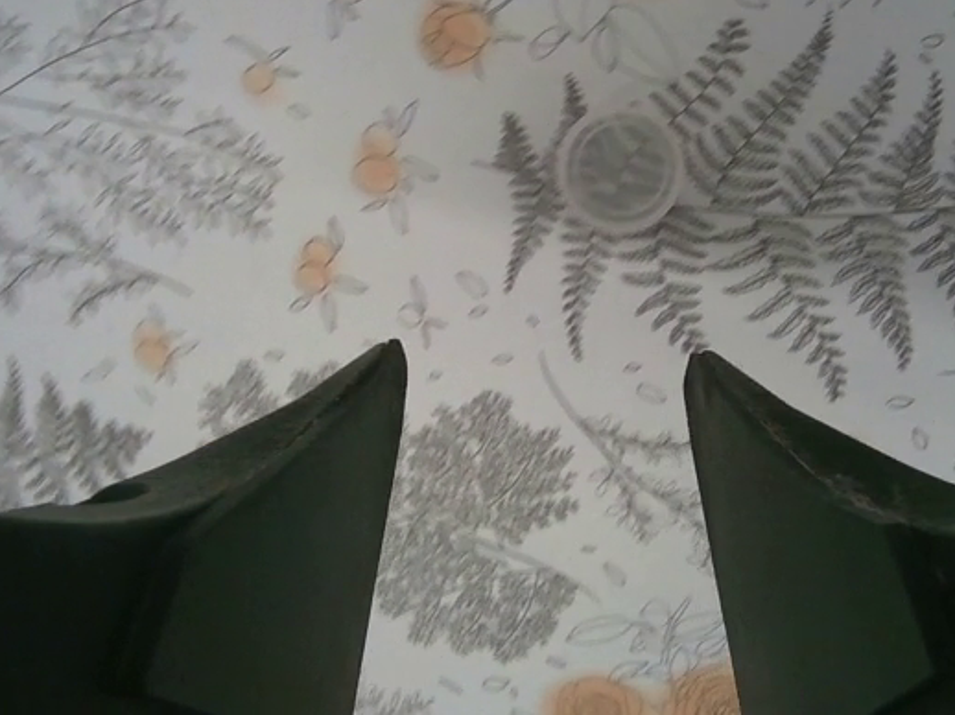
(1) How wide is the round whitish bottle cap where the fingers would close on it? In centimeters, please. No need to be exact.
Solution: approx. 3 cm
